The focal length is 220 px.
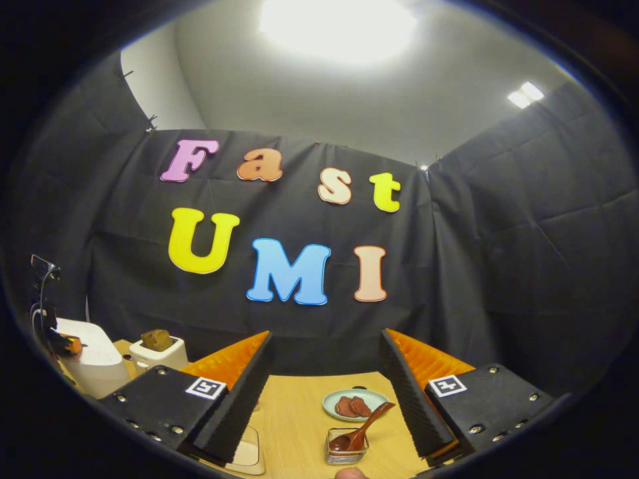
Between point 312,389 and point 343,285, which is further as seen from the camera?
point 343,285

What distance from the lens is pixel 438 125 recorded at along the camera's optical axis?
6.183ft

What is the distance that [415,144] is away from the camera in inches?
92.23

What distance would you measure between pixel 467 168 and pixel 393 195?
0.511 m

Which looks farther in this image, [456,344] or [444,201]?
[444,201]

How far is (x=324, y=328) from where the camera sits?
0.863 m

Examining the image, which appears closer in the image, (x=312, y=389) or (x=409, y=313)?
(x=312, y=389)

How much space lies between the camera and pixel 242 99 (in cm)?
193.0

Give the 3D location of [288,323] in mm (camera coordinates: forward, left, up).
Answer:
(842, 133, -404)

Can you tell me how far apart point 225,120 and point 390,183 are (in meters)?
2.468

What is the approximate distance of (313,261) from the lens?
0.957 metres

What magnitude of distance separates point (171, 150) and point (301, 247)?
995mm

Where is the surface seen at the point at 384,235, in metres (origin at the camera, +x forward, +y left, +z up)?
(1.085, -0.337, 0.022)

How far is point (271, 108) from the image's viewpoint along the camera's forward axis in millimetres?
2120

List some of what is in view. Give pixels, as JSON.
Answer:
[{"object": "small wire chopstick holder", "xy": [345, 450]}]

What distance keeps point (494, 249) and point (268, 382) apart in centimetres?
110.2

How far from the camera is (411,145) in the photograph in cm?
237.5

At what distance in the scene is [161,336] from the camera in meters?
0.448
